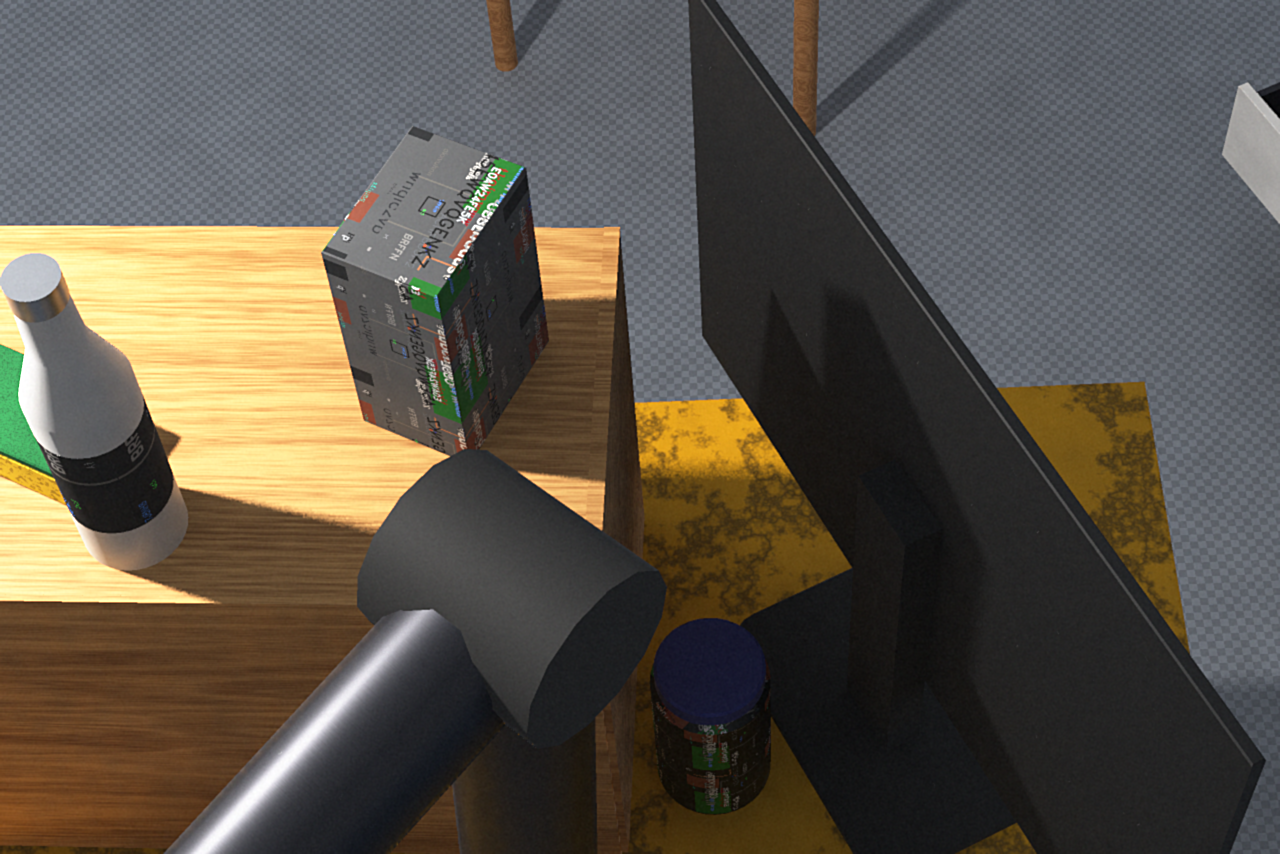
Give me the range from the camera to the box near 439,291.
1.23 m
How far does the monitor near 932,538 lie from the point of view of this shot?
1.40 m
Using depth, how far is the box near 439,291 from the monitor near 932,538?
0.35 m
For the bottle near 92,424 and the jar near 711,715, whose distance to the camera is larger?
the jar
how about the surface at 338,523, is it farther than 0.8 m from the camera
yep
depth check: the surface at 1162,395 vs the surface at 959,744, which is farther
the surface at 1162,395
